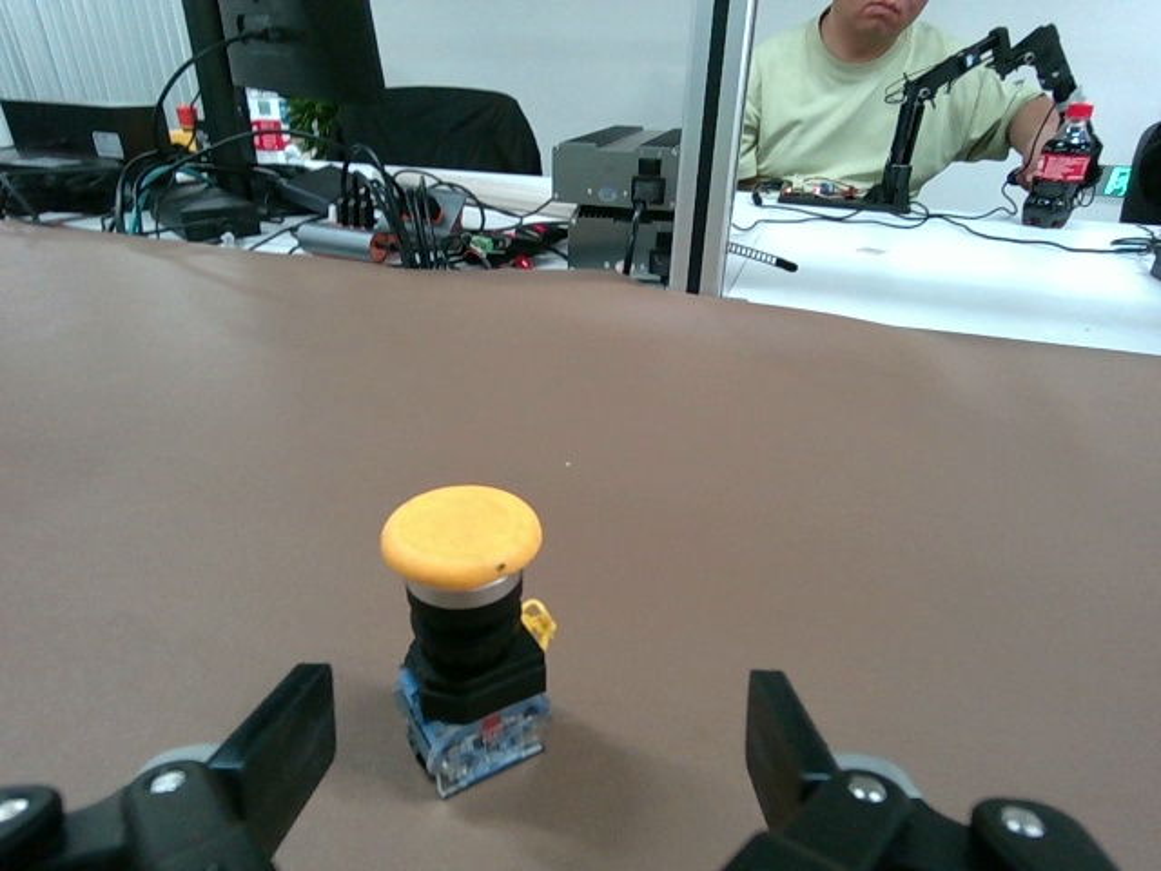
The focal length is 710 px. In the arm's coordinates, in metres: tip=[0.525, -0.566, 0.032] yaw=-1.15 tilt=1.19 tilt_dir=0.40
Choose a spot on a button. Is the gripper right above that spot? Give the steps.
Button: pixel (467, 626)
Going straight down, the gripper lands at: (542, 812)
Gap right in the image ~ -0.019 m
Gap up in the image ~ 0.012 m
Image right, in the arm's axes = (cos(yaw), sin(yaw)) = (cos(-1.15), sin(-1.15)) = (0.408, -0.913)
Image up, in the arm's axes = (-sin(yaw), cos(yaw)) = (0.913, 0.408)
Move = gap right * image right + gap up * image up = -0.019 * (0.408, -0.913) + 0.012 * (0.913, 0.408) = (0.003, 0.022) m
Goal = tip + move = (0.525, -0.566) + (0.003, 0.022) = (0.528, -0.544) m
Length of the move = sqrt(0.003**2 + 0.022**2) = 0.022 m
Lined up (within 0.02 m)? 0.022 >= 0.02, so no
